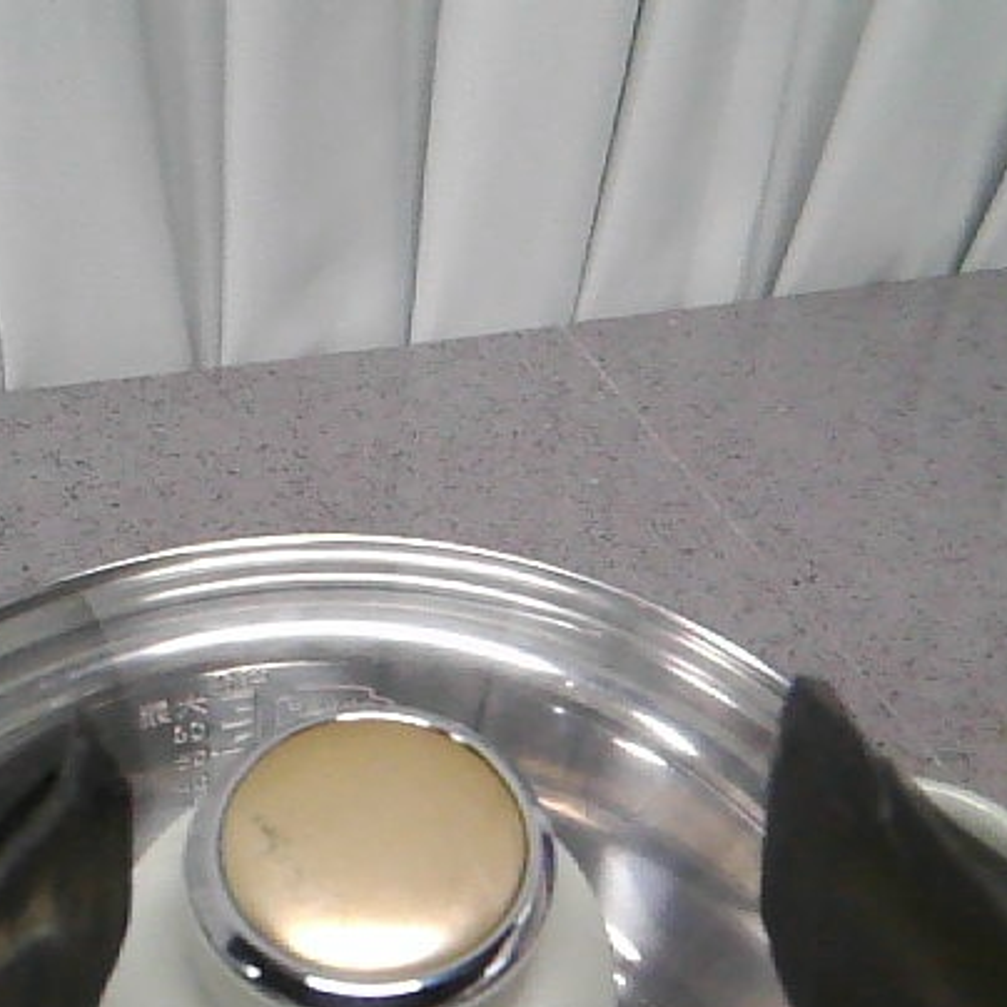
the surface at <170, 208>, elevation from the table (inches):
3.1
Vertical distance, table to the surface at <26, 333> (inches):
1.1
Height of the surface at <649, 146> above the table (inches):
3.7
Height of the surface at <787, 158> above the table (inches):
3.2
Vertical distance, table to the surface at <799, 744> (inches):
9.3
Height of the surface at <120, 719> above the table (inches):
4.9
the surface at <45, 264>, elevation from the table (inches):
2.4
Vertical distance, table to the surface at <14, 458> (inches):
0.0
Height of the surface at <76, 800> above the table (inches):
9.3
